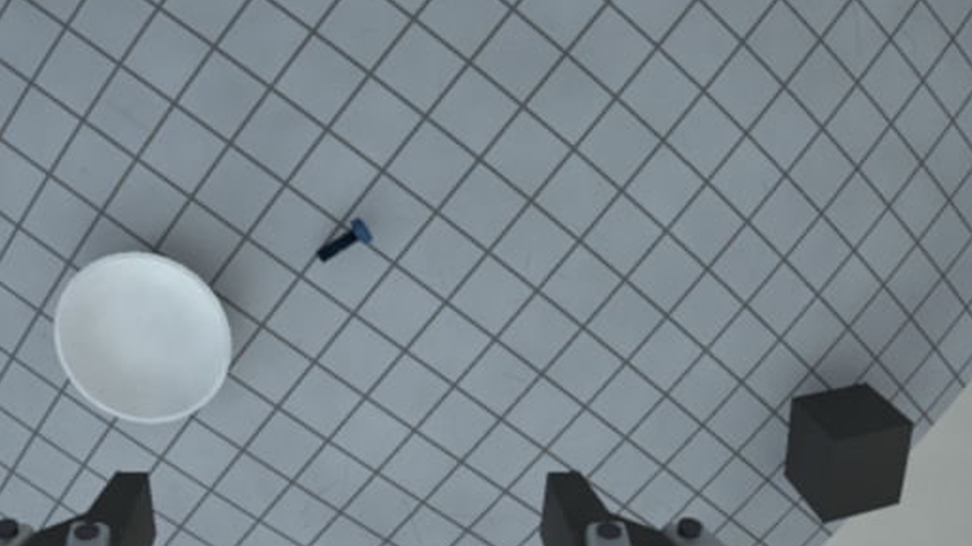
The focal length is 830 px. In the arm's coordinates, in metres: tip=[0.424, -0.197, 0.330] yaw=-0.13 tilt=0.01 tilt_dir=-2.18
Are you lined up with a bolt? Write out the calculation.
Bolt: pixel (345, 240)
Spot straight below the gripper: (351, 196)
Offset right in the image ≈ -0.003 m
Offset up in the image ≈ -0.021 m
Image right, in the arm's axes = (cos(yaw), sin(yaw)) = (cos(-0.13), sin(-0.13)) = (0.992, -0.130)
Image up, in the arm's axes = (-sin(yaw), cos(yaw)) = (0.130, 0.992)
Move = offset right · image right + offset up · image up = -0.003 · (0.992, -0.130) + (-0.021) · (0.130, 0.992) = (-0.006, -0.020) m
Goal = tip + move = (0.424, -0.197) + (-0.006, -0.020) = (0.418, -0.217) m
Distance to move = √((-0.006)² + (-0.020)²) = 0.021 m
Lined up (within 0.02 m)? 0.021 ≥ 0.02, so no
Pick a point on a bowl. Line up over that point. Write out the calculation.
Bowl: pixel (143, 337)
Spot straight below the gripper: (351, 196)
Offset right in the image ≈ -0.113 m
Offset up in the image ≈ -0.075 m
Image right, in the arm's axes = (cos(yaw), sin(yaw)) = (cos(-0.13), sin(-0.13)) = (0.992, -0.130)
Image up, in the arm's axes = (-sin(yaw), cos(yaw)) = (0.130, 0.992)
Move = offset right · image right + offset up · image up = -0.113 · (0.992, -0.130) + (-0.075) · (0.130, 0.992) = (-0.122, -0.060) m
Goal = tip + move = (0.424, -0.197) + (-0.122, -0.060) = (0.302, -0.257) m
Distance to move = √((-0.122)² + (-0.060)²) = 0.136 m
Lined up before the move (within 0.02 m)? 0.136 ≥ 0.02, so no
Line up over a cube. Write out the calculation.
Cube: pixel (847, 451)
Spot straight below the gripper: (351, 196)
Offset right in the image ≈ 0.281 m
Offset up in the image ≈ -0.125 m
Image right, in the arm's axes = (cos(yaw), sin(yaw)) = (cos(-0.13), sin(-0.13)) = (0.992, -0.130)
Image up, in the arm's axes = (-sin(yaw), cos(yaw)) = (0.130, 0.992)
Move = offset right · image right + offset up · image up = 0.281 · (0.992, -0.130) + (-0.125) · (0.130, 0.992) = (0.263, -0.161) m
Goal = tip + move = (0.424, -0.197) + (0.263, -0.161) = (0.687, -0.358) m
Distance to move = √(0.263² + (-0.161)²) = 0.308 m
Lined up before the move (within 0.02 m)? 0.308 ≥ 0.02, so no
